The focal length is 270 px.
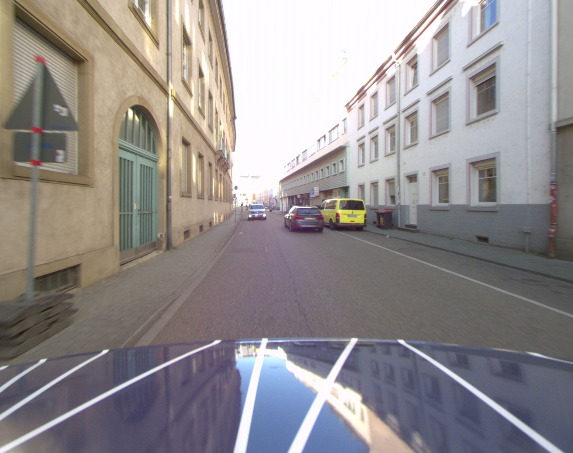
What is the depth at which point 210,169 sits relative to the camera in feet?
52.4

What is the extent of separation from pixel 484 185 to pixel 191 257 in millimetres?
10632

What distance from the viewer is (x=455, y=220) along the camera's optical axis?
36.1ft

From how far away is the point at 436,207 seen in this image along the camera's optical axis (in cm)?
1245

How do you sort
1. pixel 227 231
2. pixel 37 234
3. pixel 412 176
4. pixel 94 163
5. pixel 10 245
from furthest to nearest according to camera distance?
pixel 227 231 → pixel 412 176 → pixel 94 163 → pixel 37 234 → pixel 10 245

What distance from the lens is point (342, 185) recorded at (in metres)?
23.7

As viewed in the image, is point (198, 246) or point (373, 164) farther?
point (373, 164)

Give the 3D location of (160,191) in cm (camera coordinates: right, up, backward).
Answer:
(-384, 106, -769)

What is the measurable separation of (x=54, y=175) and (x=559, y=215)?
10.5 m

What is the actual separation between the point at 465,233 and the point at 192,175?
1099 centimetres

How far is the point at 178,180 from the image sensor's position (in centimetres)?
892

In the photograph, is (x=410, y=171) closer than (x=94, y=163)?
No

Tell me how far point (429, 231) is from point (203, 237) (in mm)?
10424

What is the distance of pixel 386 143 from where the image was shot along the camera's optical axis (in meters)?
16.5

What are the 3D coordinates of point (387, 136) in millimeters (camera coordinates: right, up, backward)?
(6062, 5516, -16365)

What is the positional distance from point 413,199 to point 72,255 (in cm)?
1438

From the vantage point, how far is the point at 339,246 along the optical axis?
1053cm

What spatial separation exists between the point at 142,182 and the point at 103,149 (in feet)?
7.13

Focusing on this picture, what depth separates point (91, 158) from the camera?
4.43 m

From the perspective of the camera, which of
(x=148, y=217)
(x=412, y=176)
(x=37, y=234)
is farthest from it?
(x=412, y=176)

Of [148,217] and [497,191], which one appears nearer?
[148,217]

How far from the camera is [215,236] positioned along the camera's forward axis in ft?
42.8

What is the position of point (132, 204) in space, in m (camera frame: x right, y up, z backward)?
(-3.93, 0.56, -6.40)
